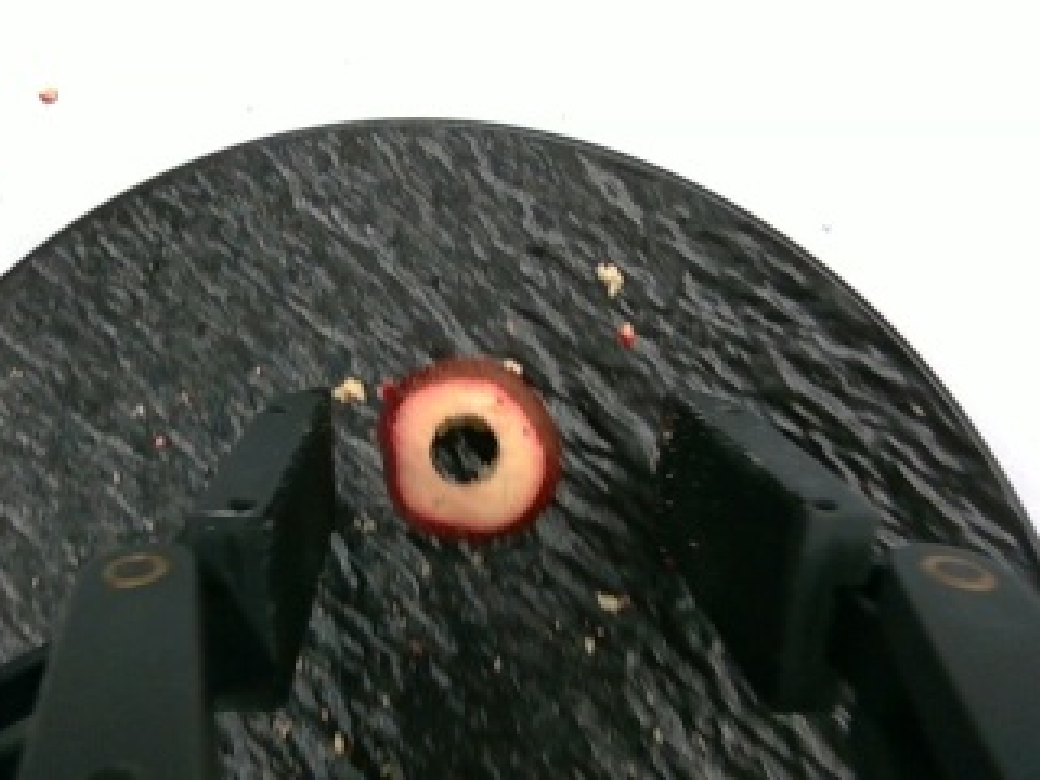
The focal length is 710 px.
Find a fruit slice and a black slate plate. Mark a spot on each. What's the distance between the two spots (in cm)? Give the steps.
Fruit slice: pixel (466, 427), depth ≈ 11.2 cm
Black slate plate: pixel (355, 251), depth ≈ 13.0 cm
Gap across the image ≈ 3.7 cm
Depth gap = 13.0 - 11.2 = 1.8 cm
Distance = √(gap across the image² + depth gap²) = √(3.7² + 1.8²) = 4.1 cm
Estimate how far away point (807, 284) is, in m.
0.12
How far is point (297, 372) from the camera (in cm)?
13.1
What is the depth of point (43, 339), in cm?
12.9
